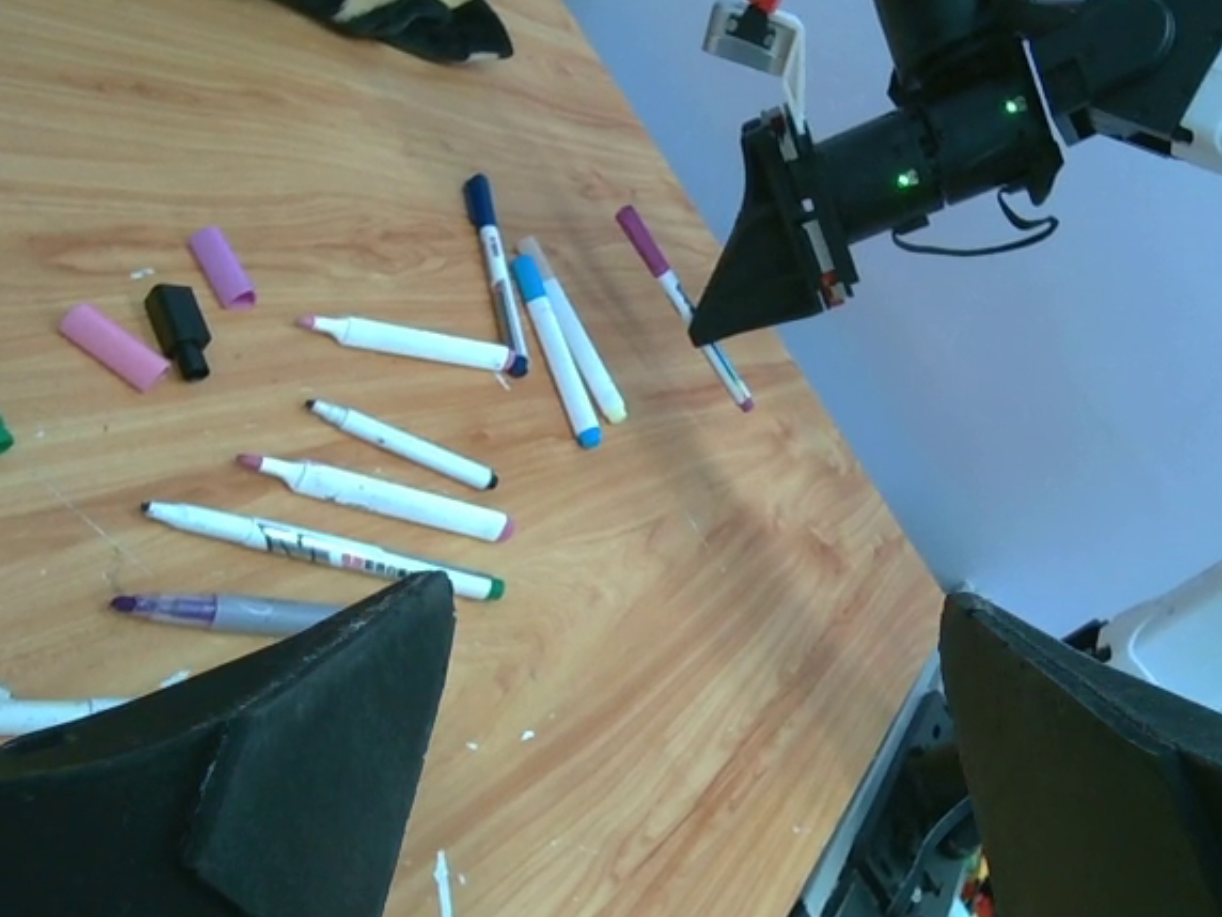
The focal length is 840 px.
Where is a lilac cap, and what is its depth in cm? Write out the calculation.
Pixel: (210, 246)
Edges: (201, 229), (243, 306)
Size in pixels = √((243 - 201)² + (306 - 229)²) = 88 px
True size ≈ 3.4 cm
Distance from the camera = focal length · true size / size in pixels = 840 · 3.4 / 88 = 32.5 cm
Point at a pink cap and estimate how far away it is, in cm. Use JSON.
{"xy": [120, 351], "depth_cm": 26.6}
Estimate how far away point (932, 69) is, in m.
0.412
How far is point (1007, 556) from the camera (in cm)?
76.8
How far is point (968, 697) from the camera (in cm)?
13.2
